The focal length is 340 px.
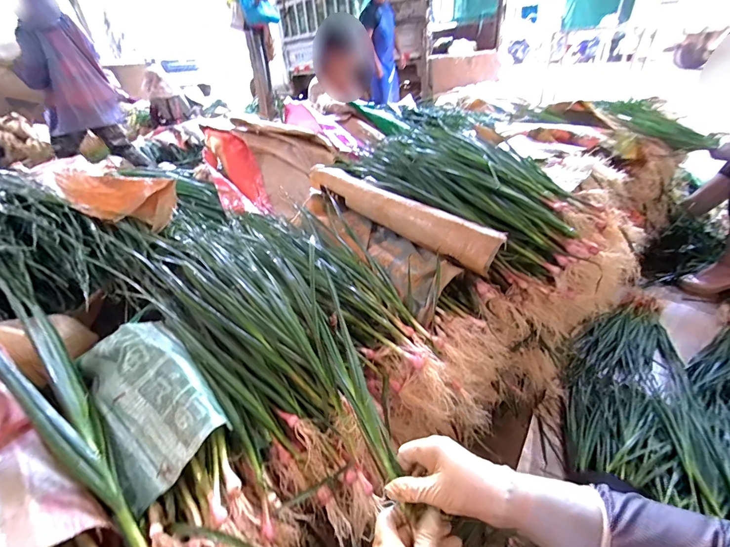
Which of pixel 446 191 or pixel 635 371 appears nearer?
pixel 446 191

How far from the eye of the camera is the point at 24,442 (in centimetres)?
40.5

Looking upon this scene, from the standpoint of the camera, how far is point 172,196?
0.739 metres

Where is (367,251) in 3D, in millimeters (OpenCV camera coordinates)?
(5, -44, 666)

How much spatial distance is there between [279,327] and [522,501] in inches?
14.65

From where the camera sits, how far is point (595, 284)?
61.4 centimetres

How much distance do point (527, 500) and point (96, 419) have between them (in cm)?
50.1

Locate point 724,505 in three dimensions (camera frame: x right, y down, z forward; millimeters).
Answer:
(695, 450, 665)

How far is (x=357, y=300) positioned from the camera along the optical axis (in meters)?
0.593

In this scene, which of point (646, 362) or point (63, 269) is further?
point (646, 362)

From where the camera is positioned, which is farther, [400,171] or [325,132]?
[325,132]

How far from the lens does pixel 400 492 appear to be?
0.350 m

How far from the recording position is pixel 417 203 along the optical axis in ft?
2.303

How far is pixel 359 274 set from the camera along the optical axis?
63.0 centimetres

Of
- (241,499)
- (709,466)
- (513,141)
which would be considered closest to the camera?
(241,499)

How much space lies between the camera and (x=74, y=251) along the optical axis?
0.625m

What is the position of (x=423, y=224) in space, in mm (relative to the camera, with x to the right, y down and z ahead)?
(113, -96, 672)

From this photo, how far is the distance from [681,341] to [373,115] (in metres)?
1.416

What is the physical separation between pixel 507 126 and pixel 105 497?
70.98 inches

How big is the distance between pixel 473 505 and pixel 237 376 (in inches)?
13.47

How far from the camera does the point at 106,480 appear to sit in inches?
14.62

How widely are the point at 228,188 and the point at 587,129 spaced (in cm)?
128.9

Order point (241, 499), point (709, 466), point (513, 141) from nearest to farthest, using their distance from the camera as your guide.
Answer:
1. point (241, 499)
2. point (709, 466)
3. point (513, 141)
